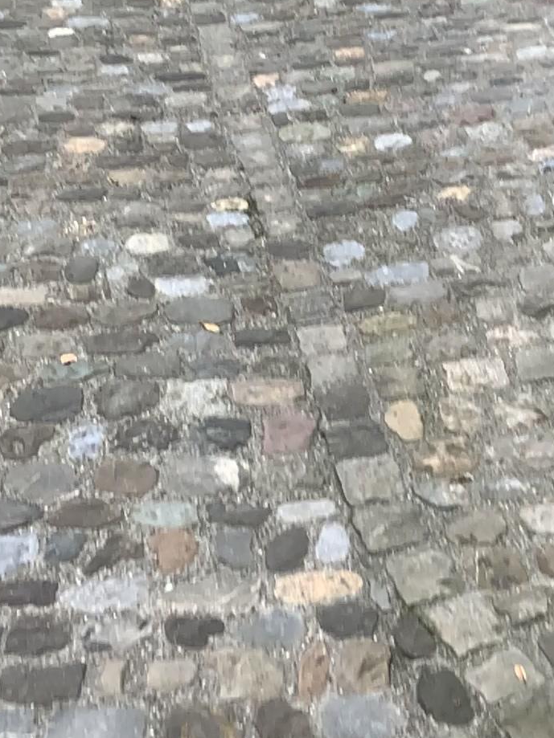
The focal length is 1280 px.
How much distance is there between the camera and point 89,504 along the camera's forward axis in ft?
6.14

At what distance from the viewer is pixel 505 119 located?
284cm

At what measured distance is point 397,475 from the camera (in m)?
1.90

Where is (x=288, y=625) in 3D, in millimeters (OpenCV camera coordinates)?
(16, 329, 1669)

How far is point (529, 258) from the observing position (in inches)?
91.7

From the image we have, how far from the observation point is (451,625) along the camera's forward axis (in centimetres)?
165

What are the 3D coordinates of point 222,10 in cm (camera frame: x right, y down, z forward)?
(-15, -99, 353)

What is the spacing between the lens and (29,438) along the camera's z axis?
199 centimetres

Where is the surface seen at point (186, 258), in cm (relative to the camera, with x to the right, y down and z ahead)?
(-17, -21, 242)

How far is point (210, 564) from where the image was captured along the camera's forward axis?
1770mm

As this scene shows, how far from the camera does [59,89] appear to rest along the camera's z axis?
309 centimetres

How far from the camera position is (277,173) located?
2693 millimetres

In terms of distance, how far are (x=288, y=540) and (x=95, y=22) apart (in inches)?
82.5
